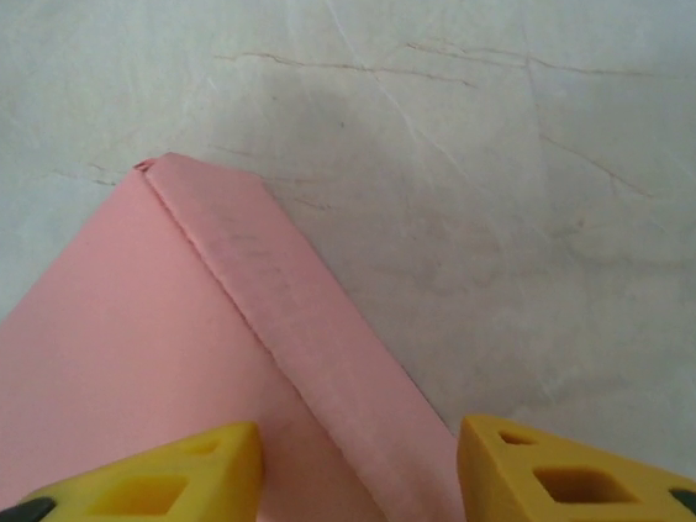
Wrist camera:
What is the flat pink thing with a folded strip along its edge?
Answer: It looks like a folded piece of pink paper or card, possibly an envelope or folder.
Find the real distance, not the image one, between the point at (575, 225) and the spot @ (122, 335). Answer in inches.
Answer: Approximately 4.0 in.
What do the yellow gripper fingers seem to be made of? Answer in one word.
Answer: Plastic
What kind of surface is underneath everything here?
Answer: A pale grey, marble-look surface with thin brownish veins
